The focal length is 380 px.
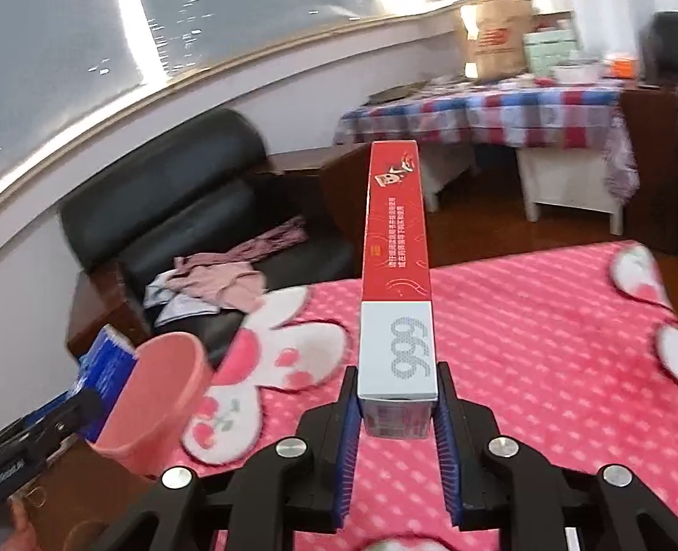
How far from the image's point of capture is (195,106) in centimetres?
132.3

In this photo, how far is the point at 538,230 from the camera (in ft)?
4.27

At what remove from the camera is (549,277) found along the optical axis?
363 mm

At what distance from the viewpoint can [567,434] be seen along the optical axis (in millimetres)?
233

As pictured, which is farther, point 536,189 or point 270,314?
point 536,189

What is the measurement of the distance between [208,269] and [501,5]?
153.7cm

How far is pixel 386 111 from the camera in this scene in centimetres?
154.5

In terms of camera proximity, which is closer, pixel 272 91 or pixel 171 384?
pixel 171 384

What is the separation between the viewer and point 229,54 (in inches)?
53.54

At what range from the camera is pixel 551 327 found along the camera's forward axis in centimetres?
32.3

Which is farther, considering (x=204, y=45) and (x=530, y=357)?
(x=204, y=45)

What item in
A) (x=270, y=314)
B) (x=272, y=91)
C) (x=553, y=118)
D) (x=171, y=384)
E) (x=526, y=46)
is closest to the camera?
(x=270, y=314)

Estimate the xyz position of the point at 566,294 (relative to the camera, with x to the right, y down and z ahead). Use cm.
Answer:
(23.0, 1.9, 33.8)

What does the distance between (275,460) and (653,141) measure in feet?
3.84

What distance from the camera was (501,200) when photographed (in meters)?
1.60

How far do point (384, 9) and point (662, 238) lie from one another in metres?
1.80

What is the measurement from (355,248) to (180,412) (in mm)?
688

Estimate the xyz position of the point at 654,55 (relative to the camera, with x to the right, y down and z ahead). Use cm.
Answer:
(116.5, -87.2, 89.2)

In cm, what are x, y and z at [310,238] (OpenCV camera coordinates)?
(-7.9, -10.1, 102.9)

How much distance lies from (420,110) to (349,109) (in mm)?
529

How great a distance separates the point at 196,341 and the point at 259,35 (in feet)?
4.82

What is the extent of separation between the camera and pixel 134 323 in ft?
2.35

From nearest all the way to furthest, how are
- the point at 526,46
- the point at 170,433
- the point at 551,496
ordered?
1. the point at 551,496
2. the point at 170,433
3. the point at 526,46
